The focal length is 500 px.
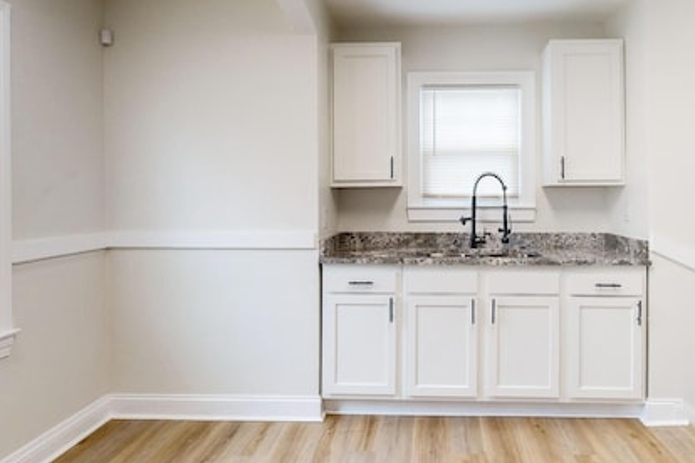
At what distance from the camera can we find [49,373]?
2742 millimetres

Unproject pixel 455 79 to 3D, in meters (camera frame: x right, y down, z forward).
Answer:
(0.76, -1.06, 3.34)

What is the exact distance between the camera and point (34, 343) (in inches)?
104

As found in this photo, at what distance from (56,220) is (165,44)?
1.13m

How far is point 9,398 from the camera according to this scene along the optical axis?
2498mm

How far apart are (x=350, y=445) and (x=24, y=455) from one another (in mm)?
1471

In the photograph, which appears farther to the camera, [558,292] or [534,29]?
[534,29]

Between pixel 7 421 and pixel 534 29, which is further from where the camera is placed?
pixel 534 29

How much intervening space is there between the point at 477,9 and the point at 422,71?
58 cm

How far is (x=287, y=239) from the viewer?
295 cm

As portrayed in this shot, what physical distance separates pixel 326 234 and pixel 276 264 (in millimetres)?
379

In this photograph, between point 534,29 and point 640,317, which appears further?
point 534,29

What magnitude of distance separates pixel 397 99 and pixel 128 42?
1.60 metres

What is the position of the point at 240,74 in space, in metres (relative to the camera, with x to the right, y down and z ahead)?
(-0.60, -0.92, 2.94)

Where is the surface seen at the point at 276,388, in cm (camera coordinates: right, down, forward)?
(-39, 89, 303)

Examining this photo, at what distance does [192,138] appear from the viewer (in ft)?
9.85

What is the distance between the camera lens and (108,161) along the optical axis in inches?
122

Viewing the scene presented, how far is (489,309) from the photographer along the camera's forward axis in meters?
2.81

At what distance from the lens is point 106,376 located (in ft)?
10.4

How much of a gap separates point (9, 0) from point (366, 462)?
8.80ft

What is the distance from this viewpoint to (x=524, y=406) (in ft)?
9.43
